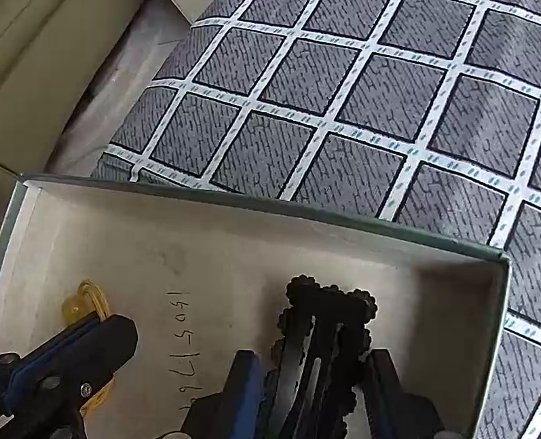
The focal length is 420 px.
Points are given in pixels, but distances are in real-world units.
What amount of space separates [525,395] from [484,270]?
0.159 ft

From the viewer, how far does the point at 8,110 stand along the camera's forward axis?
0.734 meters

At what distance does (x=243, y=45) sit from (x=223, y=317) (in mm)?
133

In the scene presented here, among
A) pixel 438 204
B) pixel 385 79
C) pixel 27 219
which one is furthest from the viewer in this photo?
pixel 27 219

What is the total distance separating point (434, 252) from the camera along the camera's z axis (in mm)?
106

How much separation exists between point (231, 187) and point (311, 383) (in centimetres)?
8.7

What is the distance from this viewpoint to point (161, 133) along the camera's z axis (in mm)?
199

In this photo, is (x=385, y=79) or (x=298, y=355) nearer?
(x=298, y=355)

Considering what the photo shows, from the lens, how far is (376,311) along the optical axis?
126mm

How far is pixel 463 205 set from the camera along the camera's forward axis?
0.132m

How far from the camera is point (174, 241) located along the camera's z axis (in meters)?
0.169

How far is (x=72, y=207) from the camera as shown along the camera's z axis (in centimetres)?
20.4

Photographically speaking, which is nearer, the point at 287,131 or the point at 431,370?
the point at 431,370

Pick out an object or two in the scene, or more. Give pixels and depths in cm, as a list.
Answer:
- shallow grey-white box (253, 210): 12.8 cm
- black scalloped hair clip (314, 373): 12.4 cm

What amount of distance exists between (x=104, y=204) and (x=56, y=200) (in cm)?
4.5

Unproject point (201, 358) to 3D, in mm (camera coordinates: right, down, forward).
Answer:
(-26, 51, 148)

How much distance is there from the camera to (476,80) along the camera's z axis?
144mm

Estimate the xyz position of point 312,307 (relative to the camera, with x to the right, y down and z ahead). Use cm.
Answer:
(1.3, 2.7, 12.9)
